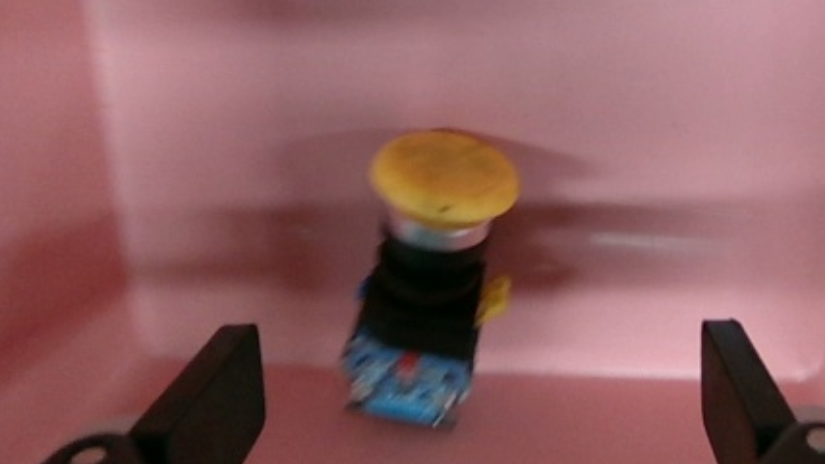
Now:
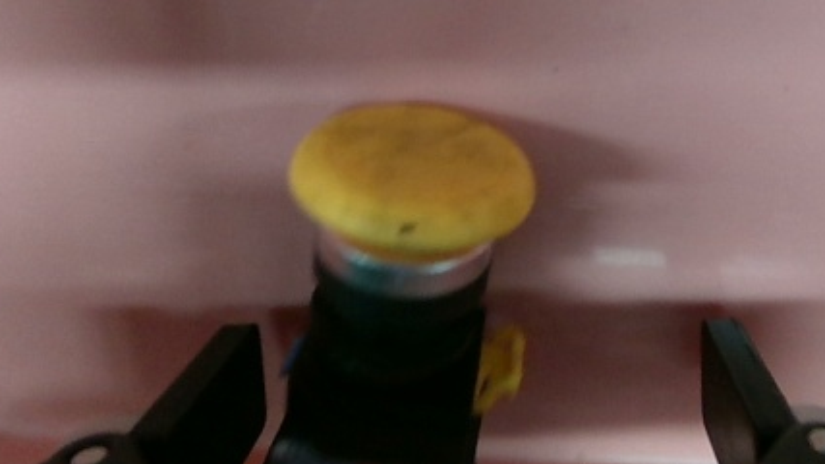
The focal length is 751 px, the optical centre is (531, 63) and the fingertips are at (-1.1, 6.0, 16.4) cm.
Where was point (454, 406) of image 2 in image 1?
[464, 319]
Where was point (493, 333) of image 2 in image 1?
[490, 278]
